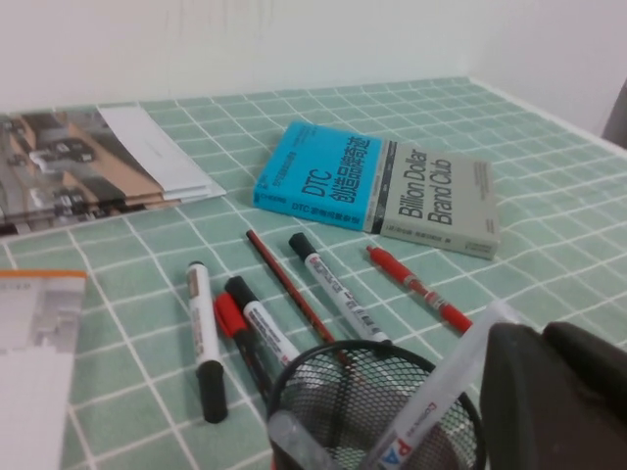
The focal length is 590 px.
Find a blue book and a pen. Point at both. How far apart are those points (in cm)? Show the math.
Blue book: at (343, 178), depth ≈ 54.4 cm
Pen: at (210, 371), depth ≈ 34.4 cm
Gap across the image ≈ 16.1 cm
Depth gap = 54.4 − 34.4 = 20.0 cm
Total distance = √(gap across the image² + depth gap²) = √(16.1² + 20.0²) = 25.7 cm
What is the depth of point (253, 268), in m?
0.45
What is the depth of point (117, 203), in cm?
48.0
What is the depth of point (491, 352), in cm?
11.4
